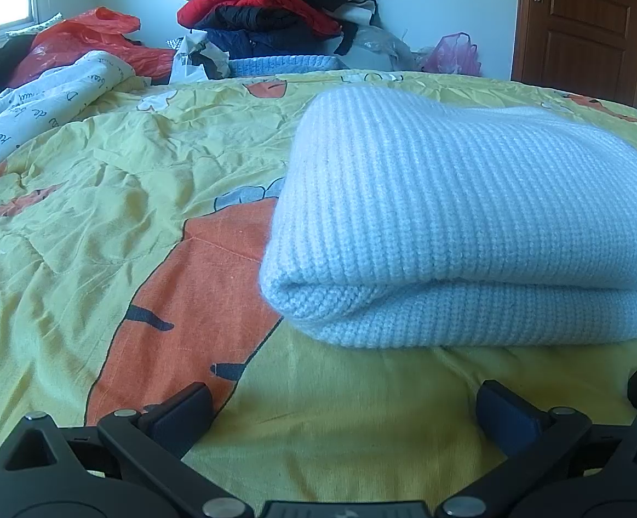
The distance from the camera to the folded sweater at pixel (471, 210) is 5.2 inches.
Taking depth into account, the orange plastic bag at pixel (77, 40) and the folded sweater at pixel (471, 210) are 38.5 inches apart.
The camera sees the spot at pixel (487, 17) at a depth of 71.6 inches.
